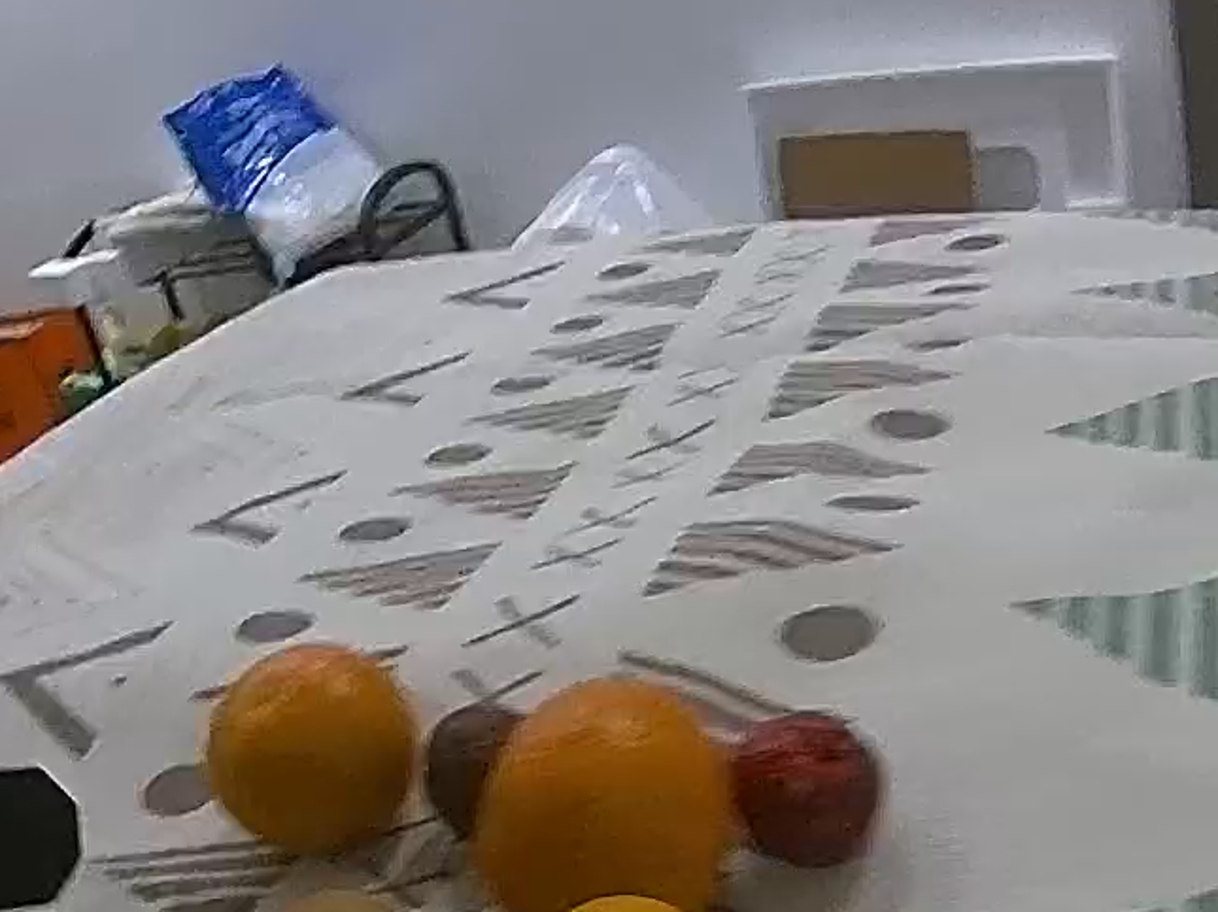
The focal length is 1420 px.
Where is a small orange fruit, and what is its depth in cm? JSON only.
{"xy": [308, 729], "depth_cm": 24.4}
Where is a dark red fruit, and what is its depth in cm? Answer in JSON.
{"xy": [801, 773], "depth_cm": 21.8}
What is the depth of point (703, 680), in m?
0.268
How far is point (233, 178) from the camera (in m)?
1.840
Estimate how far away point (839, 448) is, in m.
0.338
